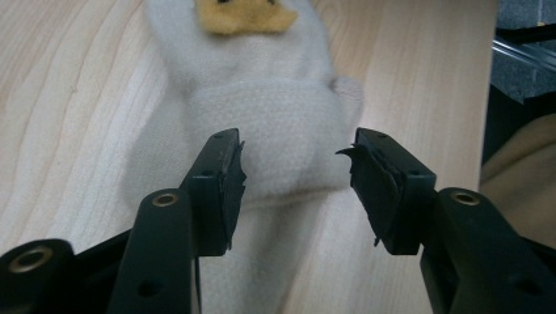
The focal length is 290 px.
direct distance the spot at pixel [129, 89]–the spot at pixel [76, 219] (m):
0.072
straight-line distance the spot at pixel [403, 12] to the spot at pixel [455, 253] (m):
0.190
the spot at pixel [403, 12]/the spot at pixel [76, 219] closer to camera:
spot at pixel [76, 219]
